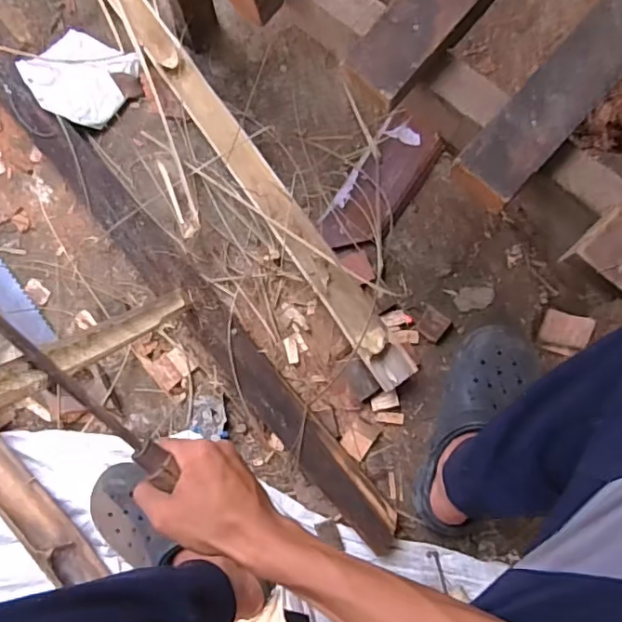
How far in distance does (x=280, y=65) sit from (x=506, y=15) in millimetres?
320

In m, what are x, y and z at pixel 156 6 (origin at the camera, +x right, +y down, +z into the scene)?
(-0.243, -0.461, 0.903)

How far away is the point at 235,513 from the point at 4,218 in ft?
2.273

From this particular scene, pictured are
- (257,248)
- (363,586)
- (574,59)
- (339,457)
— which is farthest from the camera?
(257,248)

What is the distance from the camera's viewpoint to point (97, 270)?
834 millimetres

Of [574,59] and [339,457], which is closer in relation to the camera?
[574,59]

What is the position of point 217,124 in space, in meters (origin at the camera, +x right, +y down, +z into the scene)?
(-0.141, -0.264, 0.842)

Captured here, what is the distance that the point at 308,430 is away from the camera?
0.750m

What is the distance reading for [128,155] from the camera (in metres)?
0.865

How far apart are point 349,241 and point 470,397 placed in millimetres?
270

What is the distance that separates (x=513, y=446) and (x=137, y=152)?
0.663 metres

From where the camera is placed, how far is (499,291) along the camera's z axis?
82.2cm

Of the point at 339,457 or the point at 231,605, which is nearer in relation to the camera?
the point at 231,605

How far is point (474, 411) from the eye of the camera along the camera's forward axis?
2.378ft

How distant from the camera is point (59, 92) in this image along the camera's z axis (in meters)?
0.848

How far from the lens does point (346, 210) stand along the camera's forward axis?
824 mm

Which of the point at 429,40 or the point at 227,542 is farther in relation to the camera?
the point at 429,40

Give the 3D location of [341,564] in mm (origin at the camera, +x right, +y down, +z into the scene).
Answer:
(19, 173, 371)

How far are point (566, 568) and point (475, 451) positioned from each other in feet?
0.753

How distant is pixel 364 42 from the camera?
54.1cm

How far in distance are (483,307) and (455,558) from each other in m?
0.347

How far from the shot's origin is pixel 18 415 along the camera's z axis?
80.1 centimetres

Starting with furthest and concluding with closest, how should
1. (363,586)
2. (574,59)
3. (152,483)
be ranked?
(574,59)
(152,483)
(363,586)
